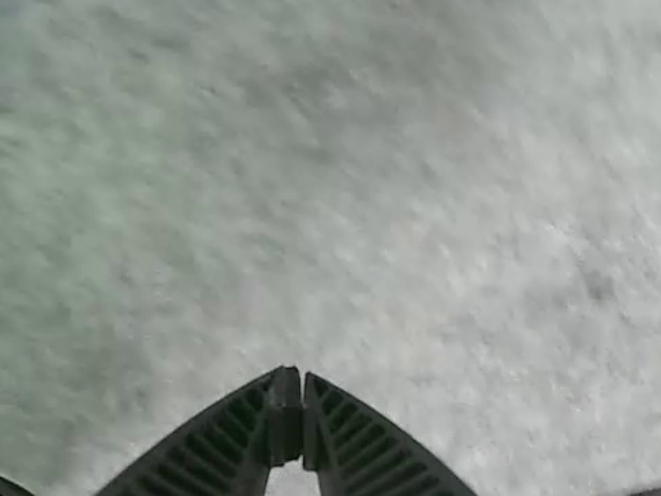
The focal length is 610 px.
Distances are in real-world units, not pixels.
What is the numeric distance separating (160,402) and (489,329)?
0.444 ft

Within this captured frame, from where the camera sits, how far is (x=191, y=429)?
106 mm

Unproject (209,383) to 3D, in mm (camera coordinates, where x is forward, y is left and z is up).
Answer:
(228, 45, -50)

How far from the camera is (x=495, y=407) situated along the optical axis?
26.5 cm

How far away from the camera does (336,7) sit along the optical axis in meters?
0.219

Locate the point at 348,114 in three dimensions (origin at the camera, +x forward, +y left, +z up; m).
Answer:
(0.227, -0.007, 0.049)

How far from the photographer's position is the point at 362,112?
0.747 ft

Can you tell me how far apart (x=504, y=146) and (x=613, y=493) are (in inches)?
6.95

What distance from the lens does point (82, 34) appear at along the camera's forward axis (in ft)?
0.655

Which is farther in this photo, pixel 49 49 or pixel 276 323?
pixel 276 323

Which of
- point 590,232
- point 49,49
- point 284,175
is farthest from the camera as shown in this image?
point 590,232

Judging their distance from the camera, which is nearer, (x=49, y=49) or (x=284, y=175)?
(x=49, y=49)

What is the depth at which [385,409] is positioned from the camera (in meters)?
0.251

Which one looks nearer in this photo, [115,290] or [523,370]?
[115,290]

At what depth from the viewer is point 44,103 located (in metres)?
0.200

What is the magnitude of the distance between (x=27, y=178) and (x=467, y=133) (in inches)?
6.16

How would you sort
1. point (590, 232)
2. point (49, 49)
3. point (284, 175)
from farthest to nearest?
point (590, 232), point (284, 175), point (49, 49)

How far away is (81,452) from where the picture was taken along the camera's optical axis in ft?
0.726

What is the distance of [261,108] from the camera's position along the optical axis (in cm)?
21.8

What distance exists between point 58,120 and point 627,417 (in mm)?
268

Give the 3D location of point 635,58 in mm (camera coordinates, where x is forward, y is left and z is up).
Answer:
(253, -124, 77)

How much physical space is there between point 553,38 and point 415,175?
2.97 inches

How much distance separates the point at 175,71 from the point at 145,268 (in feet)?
0.220
